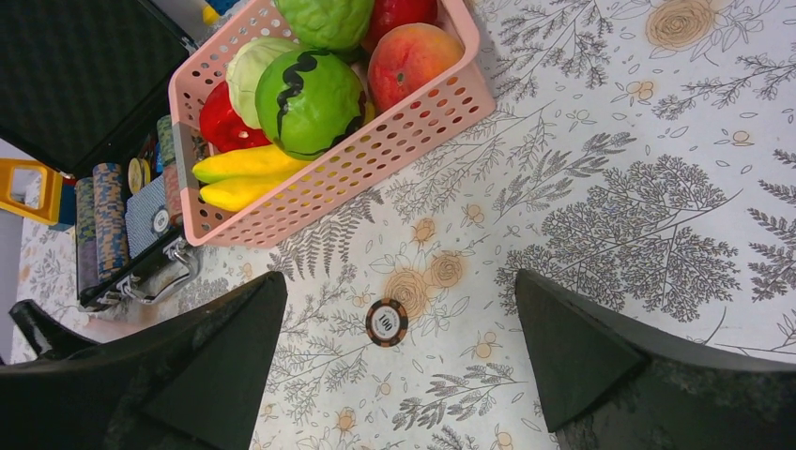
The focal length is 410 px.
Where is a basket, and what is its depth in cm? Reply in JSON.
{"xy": [451, 103], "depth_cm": 29.7}
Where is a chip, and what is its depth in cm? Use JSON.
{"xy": [388, 319], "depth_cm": 33.9}
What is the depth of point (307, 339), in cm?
37.9
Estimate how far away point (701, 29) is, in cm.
27.1
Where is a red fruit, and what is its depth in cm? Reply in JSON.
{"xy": [224, 130], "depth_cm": 40.8}
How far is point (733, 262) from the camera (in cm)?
23.8
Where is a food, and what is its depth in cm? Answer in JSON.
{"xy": [419, 51], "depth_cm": 28.7}
